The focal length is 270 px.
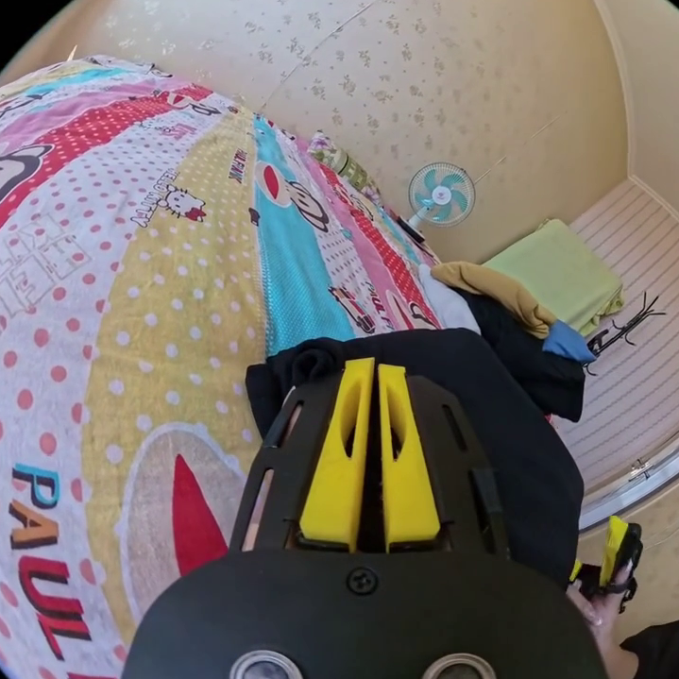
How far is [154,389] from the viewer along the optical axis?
0.409ft

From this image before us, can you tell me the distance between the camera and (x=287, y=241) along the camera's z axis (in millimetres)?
376

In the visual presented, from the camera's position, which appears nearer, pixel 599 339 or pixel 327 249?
pixel 327 249

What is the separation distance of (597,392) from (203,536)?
10.596 feet

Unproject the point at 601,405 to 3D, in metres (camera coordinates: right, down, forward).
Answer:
(2.644, 0.588, 1.806)

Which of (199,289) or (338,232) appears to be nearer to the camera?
(199,289)

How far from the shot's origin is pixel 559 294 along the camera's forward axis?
75.51 inches

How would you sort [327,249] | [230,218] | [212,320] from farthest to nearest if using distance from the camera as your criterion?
[327,249], [230,218], [212,320]

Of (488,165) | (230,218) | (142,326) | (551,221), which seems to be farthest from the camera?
(551,221)

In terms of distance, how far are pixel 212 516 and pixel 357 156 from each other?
1.770 metres

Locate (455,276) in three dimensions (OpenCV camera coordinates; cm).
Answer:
(34.7, -20.1, 75.6)

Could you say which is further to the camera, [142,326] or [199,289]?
[199,289]

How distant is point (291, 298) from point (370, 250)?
453 millimetres

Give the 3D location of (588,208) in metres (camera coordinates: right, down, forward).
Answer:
(2.757, -1.660, 2.013)

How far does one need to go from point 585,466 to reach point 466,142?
3195 mm

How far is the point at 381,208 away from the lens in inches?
58.44

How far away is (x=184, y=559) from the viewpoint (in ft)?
0.256

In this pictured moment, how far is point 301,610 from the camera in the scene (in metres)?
0.035

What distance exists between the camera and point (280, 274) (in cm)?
29.9

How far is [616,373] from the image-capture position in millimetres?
1731

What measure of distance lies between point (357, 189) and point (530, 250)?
1.993m

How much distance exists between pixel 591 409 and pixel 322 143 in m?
3.241

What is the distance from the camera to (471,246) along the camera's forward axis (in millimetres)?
2223
